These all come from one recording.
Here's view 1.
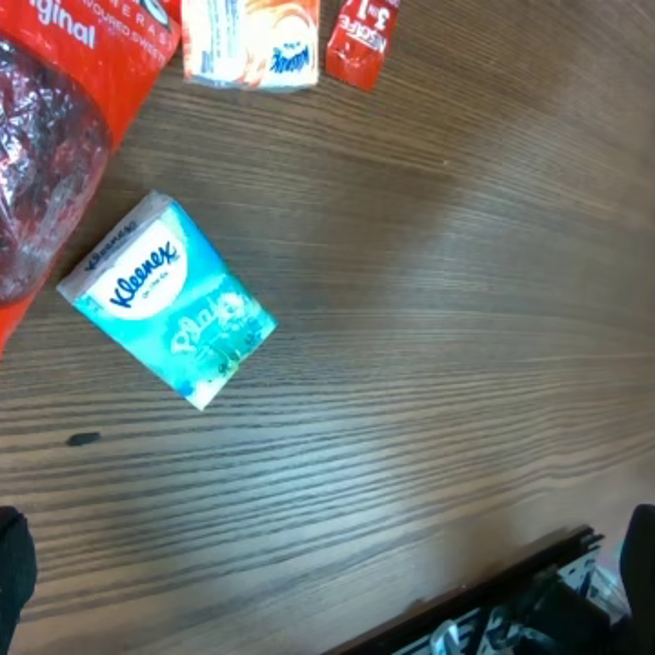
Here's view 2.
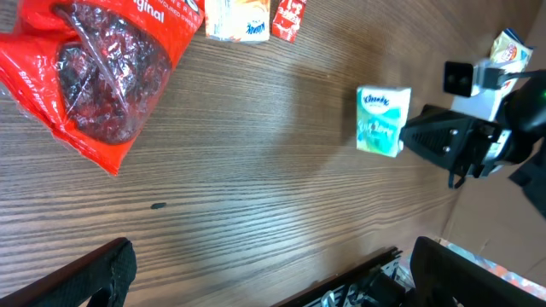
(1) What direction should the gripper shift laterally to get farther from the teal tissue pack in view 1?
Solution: right
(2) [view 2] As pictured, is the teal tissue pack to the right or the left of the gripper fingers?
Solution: right
